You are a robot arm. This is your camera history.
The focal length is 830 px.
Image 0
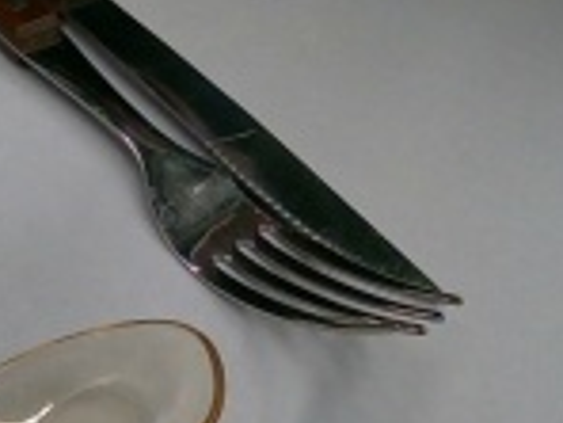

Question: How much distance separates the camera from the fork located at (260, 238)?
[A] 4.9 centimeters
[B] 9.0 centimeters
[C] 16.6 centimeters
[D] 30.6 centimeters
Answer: [C] 16.6 centimeters

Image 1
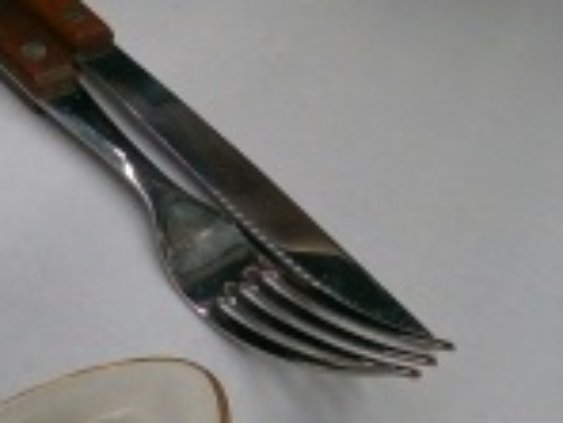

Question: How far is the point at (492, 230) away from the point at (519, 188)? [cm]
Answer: 1.9 centimeters.

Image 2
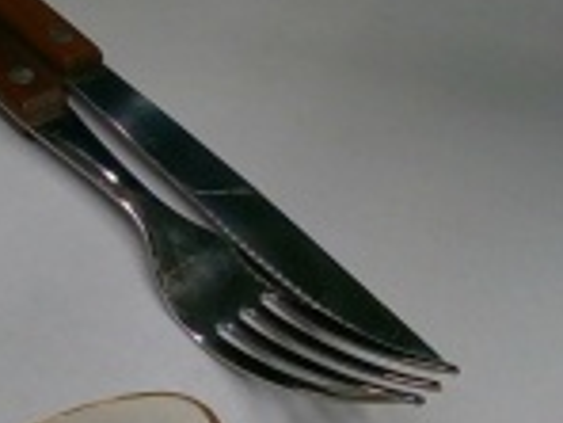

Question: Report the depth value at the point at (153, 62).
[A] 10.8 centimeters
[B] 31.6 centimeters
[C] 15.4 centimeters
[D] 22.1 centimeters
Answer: [D] 22.1 centimeters

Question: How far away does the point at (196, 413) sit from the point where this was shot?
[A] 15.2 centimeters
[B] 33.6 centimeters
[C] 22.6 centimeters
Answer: [A] 15.2 centimeters

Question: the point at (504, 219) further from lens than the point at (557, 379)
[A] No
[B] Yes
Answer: [B] Yes

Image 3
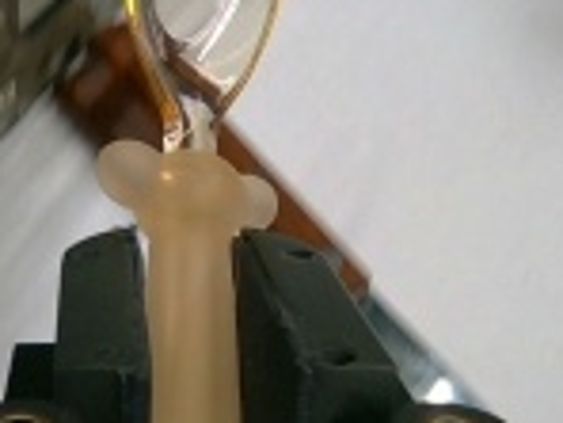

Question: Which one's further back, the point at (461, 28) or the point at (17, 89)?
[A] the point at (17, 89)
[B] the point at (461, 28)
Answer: [B] the point at (461, 28)

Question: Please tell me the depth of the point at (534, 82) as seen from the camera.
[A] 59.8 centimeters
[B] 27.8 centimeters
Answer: [B] 27.8 centimeters

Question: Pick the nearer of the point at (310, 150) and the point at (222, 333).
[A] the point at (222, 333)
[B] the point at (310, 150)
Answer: [A] the point at (222, 333)

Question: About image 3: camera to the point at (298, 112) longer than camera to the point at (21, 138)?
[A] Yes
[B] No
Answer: [A] Yes

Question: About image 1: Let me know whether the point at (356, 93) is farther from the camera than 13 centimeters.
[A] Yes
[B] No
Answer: [A] Yes

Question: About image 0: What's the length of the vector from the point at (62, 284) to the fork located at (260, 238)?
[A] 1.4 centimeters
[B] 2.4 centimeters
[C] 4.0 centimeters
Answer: [C] 4.0 centimeters

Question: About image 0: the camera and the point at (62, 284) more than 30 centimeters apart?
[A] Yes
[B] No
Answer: [B] No

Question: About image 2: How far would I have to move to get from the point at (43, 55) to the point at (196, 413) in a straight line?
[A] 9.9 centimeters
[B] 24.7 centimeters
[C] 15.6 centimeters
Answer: [A] 9.9 centimeters

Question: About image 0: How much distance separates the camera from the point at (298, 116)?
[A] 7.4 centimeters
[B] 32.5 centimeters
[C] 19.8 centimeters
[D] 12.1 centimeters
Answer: [C] 19.8 centimeters

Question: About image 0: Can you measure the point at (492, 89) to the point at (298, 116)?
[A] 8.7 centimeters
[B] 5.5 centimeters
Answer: [B] 5.5 centimeters

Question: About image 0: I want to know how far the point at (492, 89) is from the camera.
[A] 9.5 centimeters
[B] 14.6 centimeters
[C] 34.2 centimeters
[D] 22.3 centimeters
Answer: [D] 22.3 centimeters

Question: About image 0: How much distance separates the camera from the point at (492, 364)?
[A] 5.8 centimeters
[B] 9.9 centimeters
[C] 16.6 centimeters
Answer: [C] 16.6 centimeters

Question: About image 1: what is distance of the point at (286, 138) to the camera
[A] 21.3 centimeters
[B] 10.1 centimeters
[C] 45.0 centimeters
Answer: [A] 21.3 centimeters

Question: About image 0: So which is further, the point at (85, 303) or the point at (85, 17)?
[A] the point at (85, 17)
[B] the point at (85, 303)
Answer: [A] the point at (85, 17)

